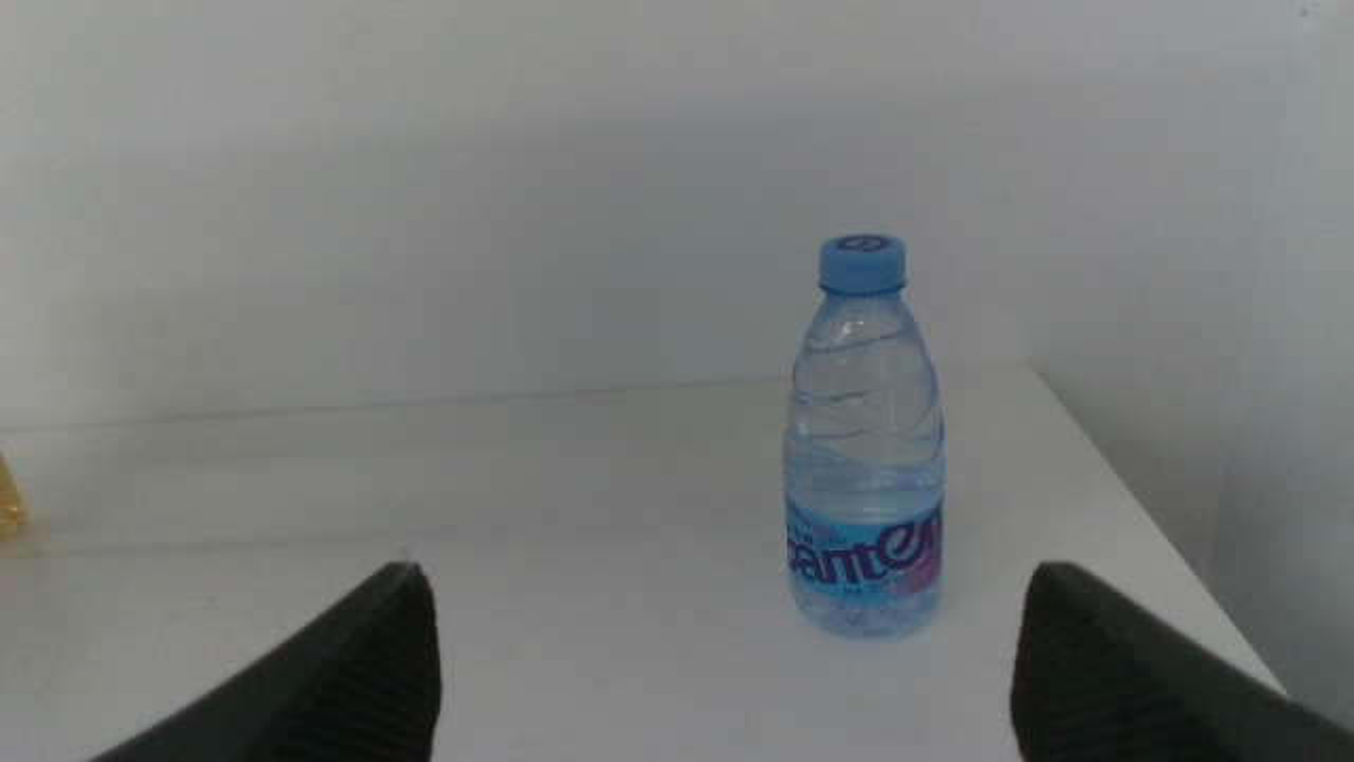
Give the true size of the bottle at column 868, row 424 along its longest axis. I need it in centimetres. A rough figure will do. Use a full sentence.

The physical length of the bottle at column 868, row 424 comes to roughly 17 centimetres.

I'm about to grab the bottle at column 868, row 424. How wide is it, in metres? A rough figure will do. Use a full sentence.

Width-wise, the bottle at column 868, row 424 comes in at 0.06 metres.

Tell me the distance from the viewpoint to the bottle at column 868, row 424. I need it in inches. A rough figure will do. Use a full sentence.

The bottle at column 868, row 424 has a depth from the camera of 14 inches.

